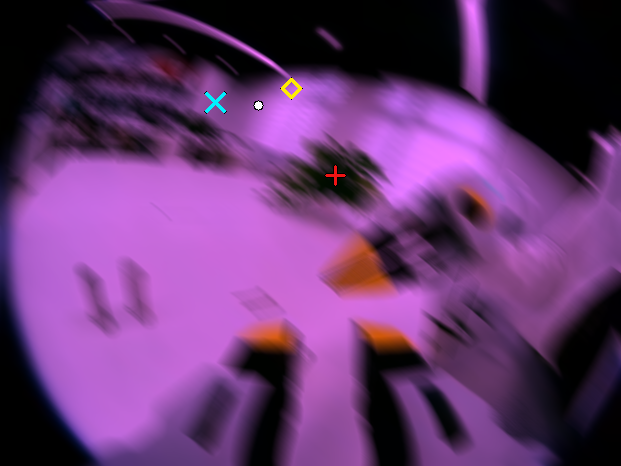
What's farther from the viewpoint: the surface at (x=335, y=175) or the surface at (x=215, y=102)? the surface at (x=215, y=102)
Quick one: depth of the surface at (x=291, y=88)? approx. 10.6 feet
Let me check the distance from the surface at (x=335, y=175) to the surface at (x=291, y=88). approx. 12.0 feet
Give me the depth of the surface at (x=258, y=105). approx. 12.2 feet
